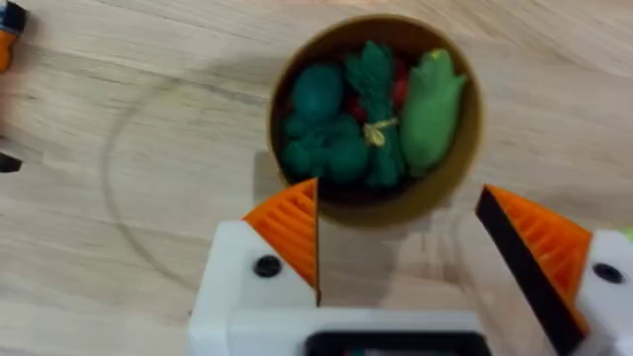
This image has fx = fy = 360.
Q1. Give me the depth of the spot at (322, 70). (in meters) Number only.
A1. 0.226

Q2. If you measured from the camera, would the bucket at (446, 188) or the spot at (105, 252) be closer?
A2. bucket at (446, 188)

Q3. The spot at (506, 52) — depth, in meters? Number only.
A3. 0.325

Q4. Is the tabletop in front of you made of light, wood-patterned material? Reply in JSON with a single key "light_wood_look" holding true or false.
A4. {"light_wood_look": true}

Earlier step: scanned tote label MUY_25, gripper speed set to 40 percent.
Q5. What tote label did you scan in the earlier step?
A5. The tote label I scanned was MUY_25.

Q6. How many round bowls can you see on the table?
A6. One bowl

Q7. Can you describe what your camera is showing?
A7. A gripper with orange-padded fingers is open near a round brown container of mostly green toy vegetables on a light wooden surface.

